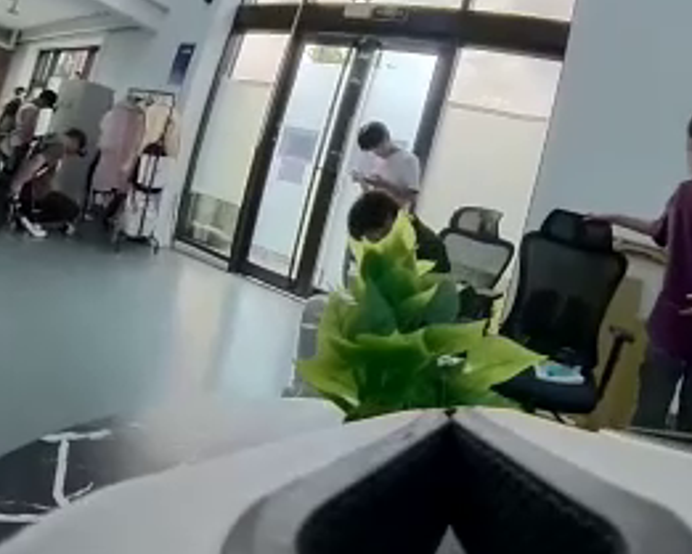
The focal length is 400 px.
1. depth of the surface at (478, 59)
About 2.83 metres
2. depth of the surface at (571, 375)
About 1.43 metres
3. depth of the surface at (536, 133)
About 2.64 metres
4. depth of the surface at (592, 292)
About 1.63 metres
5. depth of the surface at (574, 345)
About 1.64 metres
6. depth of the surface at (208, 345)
About 2.54 metres
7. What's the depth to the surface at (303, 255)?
About 3.67 metres
